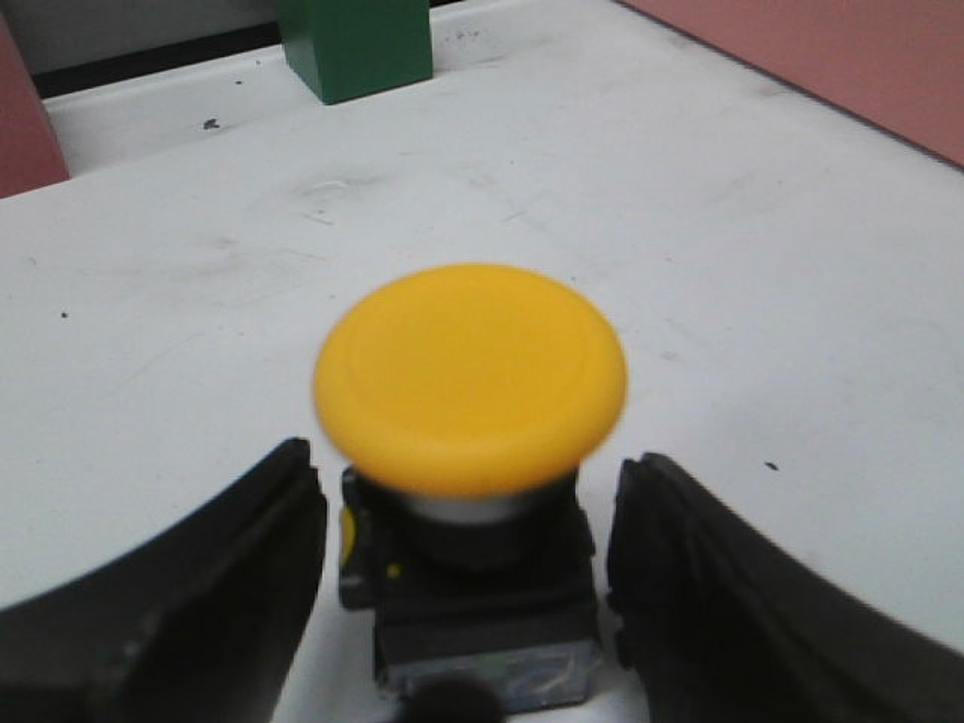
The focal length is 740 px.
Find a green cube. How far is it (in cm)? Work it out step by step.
Position in the image: (353, 48)
Edges: (285, 51), (431, 51)
Apparent span = 431 − 285 = 146 px
Physical span ≈ 6.1 cm
Depth = focal length × physical span / apparent span = 740 × 6.1 / 146 = 30.9 cm
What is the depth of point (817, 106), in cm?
28.2
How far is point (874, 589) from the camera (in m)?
0.143
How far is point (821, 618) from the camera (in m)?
0.074
